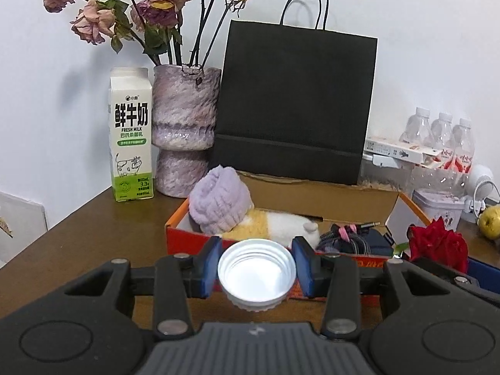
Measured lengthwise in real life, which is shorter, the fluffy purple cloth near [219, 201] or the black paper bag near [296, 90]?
The fluffy purple cloth
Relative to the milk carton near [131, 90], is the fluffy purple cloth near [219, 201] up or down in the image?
Down
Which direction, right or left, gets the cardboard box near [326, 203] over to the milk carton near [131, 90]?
Left
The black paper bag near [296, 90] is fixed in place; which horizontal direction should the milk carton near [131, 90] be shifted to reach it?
Right
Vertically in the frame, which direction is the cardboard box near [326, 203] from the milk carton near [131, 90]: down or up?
Down
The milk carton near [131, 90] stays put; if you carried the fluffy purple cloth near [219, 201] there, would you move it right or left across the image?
Left
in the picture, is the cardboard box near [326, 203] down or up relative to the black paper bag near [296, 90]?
Down
